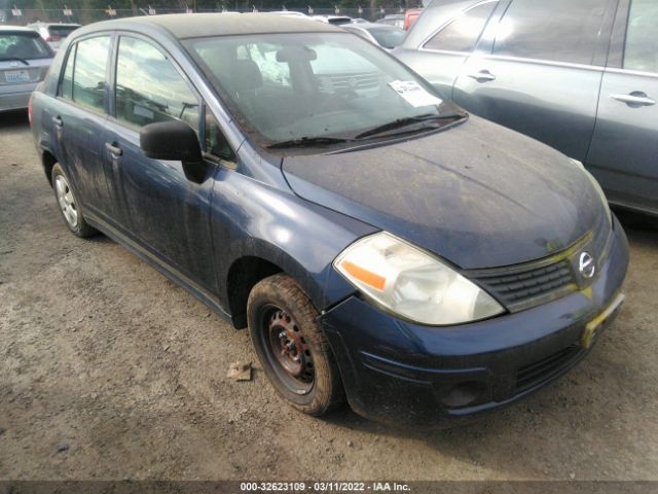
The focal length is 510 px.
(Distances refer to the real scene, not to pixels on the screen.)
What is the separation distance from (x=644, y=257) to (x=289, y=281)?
8.83 feet

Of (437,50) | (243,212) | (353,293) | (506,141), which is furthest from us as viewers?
(437,50)

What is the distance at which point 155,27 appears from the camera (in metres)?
2.76

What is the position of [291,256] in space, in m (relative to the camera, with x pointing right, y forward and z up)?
(-0.15, 2.00, -0.04)

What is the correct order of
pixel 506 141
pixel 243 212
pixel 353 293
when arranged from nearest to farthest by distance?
pixel 353 293 < pixel 243 212 < pixel 506 141

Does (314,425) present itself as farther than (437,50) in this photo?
No

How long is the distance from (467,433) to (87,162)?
2.83 metres

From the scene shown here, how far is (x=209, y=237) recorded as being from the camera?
2420 mm

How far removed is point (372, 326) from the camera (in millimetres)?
1794

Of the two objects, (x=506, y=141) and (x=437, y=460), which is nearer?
(x=437, y=460)

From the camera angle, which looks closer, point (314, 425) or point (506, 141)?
point (314, 425)

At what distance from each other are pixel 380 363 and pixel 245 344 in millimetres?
1205

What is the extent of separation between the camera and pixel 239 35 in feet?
9.07

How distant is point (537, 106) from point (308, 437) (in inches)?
115

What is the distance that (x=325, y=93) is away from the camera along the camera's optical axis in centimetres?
273

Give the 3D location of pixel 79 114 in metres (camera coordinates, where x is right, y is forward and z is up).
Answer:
(-1.67, 3.39, 0.88)

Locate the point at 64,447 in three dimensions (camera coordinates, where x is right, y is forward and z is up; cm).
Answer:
(-114, 219, -86)

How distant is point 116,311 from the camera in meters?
3.15

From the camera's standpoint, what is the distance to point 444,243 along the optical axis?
1.86 metres

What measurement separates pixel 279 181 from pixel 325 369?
31.5 inches

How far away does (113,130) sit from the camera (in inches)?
119

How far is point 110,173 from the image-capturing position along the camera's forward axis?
10.1 ft

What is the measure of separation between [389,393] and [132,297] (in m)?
2.08
